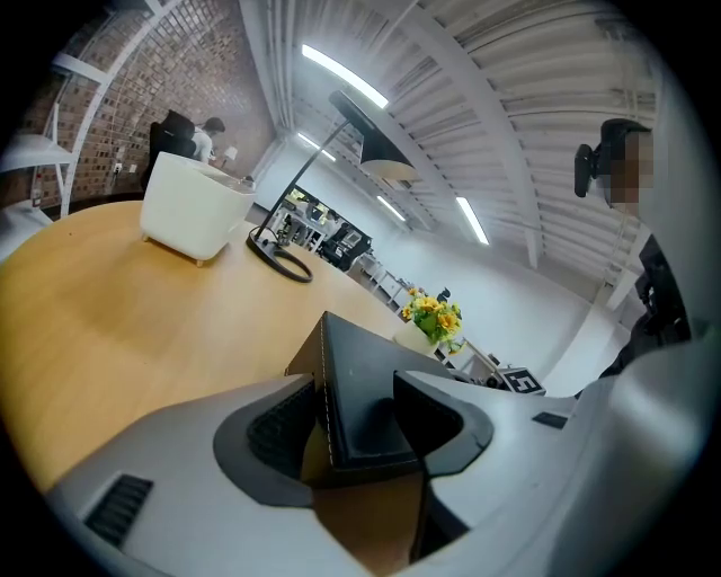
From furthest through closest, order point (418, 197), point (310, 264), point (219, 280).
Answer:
point (418, 197) → point (310, 264) → point (219, 280)

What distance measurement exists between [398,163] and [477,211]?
3483 millimetres

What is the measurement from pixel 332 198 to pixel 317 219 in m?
1.804

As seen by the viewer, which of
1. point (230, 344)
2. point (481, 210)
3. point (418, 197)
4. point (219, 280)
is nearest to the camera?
point (230, 344)

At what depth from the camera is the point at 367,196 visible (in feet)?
14.792

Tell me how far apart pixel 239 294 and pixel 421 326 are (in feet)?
1.434

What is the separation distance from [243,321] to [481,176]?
122.06 inches

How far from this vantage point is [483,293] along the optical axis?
10.128 ft

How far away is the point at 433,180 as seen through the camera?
2.684 m

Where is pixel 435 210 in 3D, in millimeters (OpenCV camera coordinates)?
(1877, -1827, 3878)

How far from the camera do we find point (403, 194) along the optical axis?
3.987m

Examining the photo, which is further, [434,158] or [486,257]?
[486,257]

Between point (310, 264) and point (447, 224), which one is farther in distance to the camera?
point (447, 224)

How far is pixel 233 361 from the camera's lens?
0.523ft

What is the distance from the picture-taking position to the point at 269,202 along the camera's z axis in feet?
13.701

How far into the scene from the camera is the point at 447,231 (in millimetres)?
4245

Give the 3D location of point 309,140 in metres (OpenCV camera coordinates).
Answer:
(-1.247, -3.494, 3.353)

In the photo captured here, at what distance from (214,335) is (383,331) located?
442 millimetres

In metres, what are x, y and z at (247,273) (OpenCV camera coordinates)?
(-0.242, -0.021, 0.326)

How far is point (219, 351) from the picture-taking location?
0.510ft

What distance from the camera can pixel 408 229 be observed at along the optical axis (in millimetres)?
4972

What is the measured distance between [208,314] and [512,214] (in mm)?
3502
